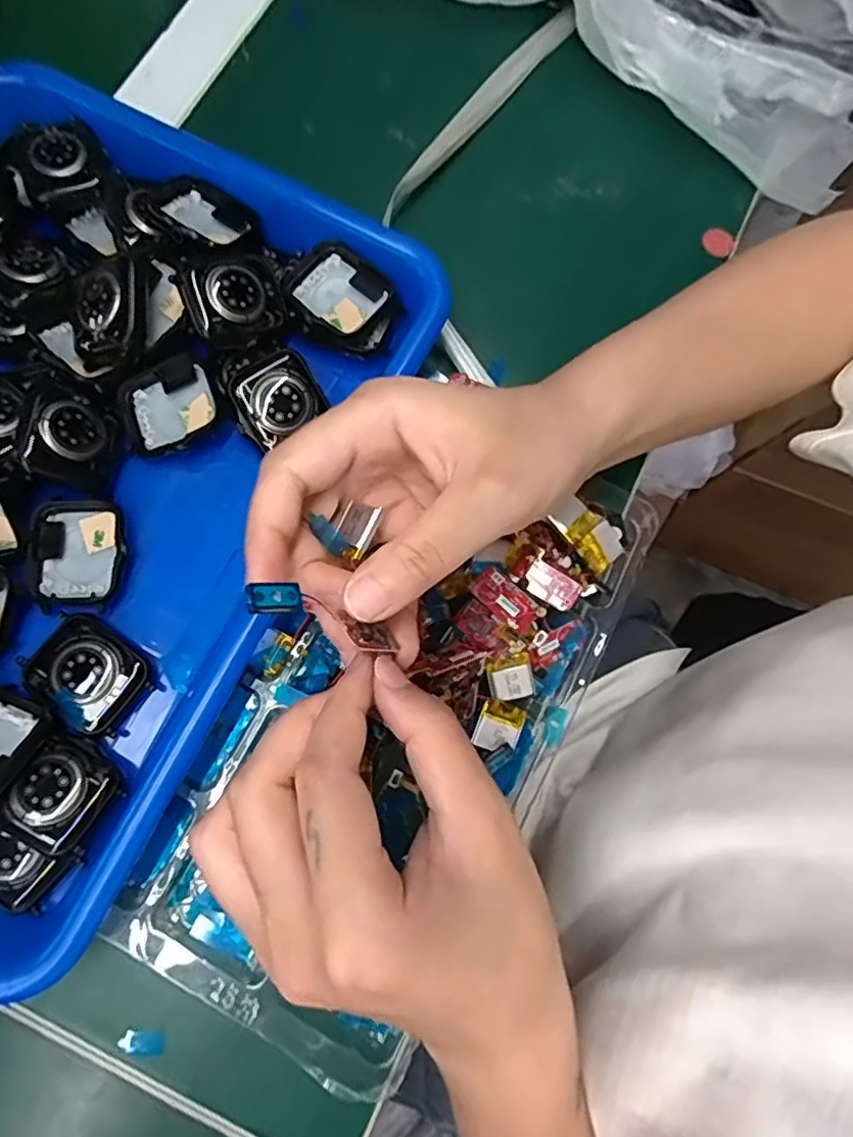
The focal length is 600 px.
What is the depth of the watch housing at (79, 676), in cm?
23.2
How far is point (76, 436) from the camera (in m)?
0.239
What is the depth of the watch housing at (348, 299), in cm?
27.0
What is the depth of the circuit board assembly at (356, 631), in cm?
17.3
